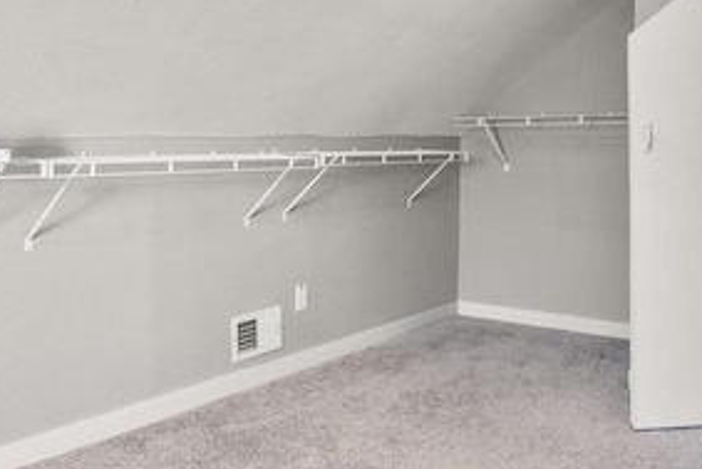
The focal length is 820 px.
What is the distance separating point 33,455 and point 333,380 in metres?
1.23

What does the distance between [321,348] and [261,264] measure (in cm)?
56

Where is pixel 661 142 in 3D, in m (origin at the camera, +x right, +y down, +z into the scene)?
(1.15, -0.34, 2.96)

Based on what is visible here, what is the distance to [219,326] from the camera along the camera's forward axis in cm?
334

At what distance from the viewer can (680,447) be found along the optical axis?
282 centimetres

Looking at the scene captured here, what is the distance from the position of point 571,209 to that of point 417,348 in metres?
1.12

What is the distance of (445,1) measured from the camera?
3.14m

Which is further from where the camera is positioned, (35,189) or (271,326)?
(271,326)

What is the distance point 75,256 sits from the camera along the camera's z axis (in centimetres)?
281

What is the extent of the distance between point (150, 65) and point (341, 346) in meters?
1.82

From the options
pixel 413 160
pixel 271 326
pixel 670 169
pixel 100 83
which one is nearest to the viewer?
pixel 100 83

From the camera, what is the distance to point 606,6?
4.07 metres

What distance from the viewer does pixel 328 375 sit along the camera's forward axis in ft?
11.9

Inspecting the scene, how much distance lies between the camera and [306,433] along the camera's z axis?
298cm

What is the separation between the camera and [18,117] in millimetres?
2484

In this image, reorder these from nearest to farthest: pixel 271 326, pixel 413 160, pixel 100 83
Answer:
1. pixel 100 83
2. pixel 271 326
3. pixel 413 160

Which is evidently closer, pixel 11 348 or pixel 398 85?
pixel 11 348

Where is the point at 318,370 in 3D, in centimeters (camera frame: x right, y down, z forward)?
(-13, 58, 371)

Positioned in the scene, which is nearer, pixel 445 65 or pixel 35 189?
pixel 35 189

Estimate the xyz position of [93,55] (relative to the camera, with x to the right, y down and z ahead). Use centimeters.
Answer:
(-74, -52, 237)

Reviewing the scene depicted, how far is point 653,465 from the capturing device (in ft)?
8.76

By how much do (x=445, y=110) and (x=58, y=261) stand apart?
7.00ft

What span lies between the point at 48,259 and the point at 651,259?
2.10 m
